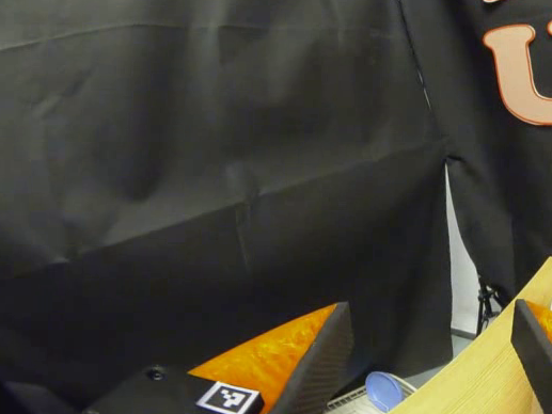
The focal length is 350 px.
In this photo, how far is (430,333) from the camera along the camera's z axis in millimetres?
1179

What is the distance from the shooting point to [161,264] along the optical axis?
60.8 centimetres

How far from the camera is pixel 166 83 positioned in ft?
1.954

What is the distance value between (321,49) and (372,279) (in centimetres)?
70.7

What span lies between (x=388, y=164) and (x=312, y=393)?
85.7 centimetres

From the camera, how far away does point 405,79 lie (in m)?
0.920

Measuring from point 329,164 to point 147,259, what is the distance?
0.469m

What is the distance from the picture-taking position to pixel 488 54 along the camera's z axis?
0.742 meters

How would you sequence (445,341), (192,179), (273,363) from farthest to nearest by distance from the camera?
(445,341) > (192,179) > (273,363)

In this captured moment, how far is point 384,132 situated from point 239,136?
43.3 cm

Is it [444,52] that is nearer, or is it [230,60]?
[230,60]

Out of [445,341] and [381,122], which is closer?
[381,122]

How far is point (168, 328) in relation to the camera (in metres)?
0.629

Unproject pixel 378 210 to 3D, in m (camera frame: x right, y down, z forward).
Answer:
(0.269, 0.012, 0.871)

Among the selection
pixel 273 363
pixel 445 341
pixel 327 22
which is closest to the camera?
pixel 273 363

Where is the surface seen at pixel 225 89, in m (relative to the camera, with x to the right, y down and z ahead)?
(-0.116, -0.256, 0.651)

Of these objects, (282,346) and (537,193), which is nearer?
(282,346)

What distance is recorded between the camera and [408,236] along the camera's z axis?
0.963 metres

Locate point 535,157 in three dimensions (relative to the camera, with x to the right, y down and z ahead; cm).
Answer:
(69.5, -14.8, 72.1)

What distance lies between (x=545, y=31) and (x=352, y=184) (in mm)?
677

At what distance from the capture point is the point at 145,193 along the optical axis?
0.589 m

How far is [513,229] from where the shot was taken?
0.941m

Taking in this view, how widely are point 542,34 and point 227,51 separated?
0.766m
